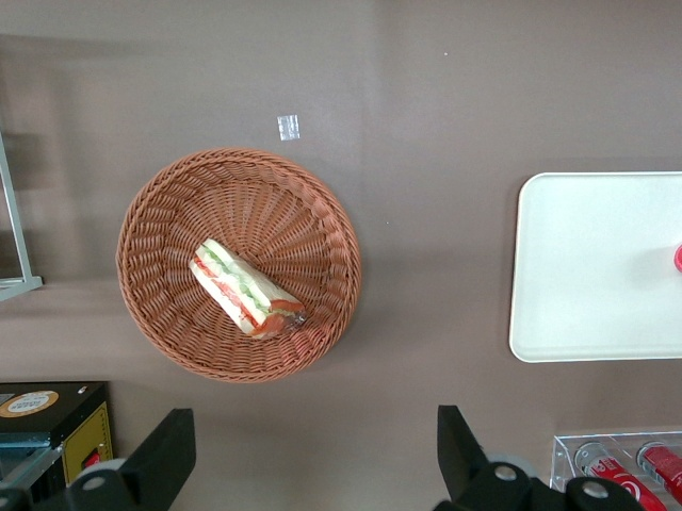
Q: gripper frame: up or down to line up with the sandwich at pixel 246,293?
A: down
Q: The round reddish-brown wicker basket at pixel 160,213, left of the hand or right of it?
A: left
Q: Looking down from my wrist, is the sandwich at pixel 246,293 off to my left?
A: yes
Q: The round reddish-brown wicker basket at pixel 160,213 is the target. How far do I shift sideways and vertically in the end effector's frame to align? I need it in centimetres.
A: left: 21.3cm, then up: 5.3cm
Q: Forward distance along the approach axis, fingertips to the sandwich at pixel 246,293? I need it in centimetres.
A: 29.2cm
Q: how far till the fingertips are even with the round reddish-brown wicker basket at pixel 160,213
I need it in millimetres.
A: 361mm
